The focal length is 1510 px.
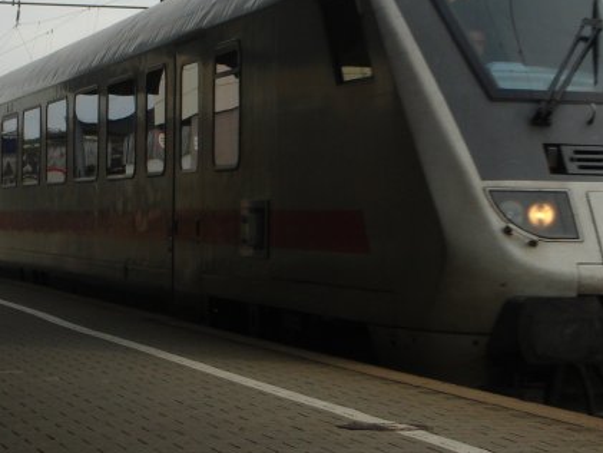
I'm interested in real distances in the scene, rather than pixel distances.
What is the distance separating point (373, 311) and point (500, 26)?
1.91m

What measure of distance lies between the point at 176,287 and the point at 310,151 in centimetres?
351

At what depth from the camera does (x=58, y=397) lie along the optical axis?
8509 mm

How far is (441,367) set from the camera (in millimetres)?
8697

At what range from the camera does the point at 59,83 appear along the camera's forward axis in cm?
1778

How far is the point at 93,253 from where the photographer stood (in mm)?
16084

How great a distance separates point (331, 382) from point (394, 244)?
36.6 inches

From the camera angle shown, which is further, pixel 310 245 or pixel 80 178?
pixel 80 178

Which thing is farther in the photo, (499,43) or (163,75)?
(163,75)

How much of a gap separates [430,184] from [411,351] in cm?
110

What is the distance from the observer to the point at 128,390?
8.84 metres

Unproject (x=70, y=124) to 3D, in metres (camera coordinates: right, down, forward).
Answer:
(-2.62, -1.16, 17.28)

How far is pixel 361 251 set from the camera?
9.36 meters

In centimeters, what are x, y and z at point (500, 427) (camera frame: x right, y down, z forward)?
(99, 100, 745)

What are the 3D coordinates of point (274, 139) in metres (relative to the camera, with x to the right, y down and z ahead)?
(-0.19, -0.62, 10.83)

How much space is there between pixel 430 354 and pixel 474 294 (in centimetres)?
61

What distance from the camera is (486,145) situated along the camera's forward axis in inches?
334

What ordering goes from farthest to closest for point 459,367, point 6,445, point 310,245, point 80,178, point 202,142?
point 80,178 > point 202,142 > point 310,245 > point 459,367 > point 6,445

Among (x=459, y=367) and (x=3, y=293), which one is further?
(x=3, y=293)

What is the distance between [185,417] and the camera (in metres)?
7.74

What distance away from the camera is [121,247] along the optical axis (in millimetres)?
15070

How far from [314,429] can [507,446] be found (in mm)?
991

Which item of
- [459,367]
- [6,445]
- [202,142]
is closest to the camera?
[6,445]
